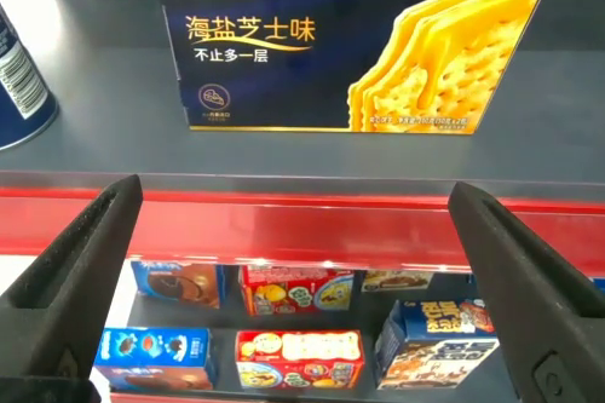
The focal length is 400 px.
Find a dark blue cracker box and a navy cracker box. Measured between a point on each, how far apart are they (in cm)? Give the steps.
Dark blue cracker box: at (151, 360), depth ≈ 43.1 cm
Navy cracker box: at (300, 61), depth ≈ 17.8 cm
Offset across the image ≈ 26.6 cm
Depth offset = 43.1 − 17.8 = 25.3 cm
Distance = √(offset across the image² + depth offset²) = √(26.6² + 25.3²) = 36.7 cm
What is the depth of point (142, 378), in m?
0.450
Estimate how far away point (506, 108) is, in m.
0.222
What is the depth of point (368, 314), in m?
0.544
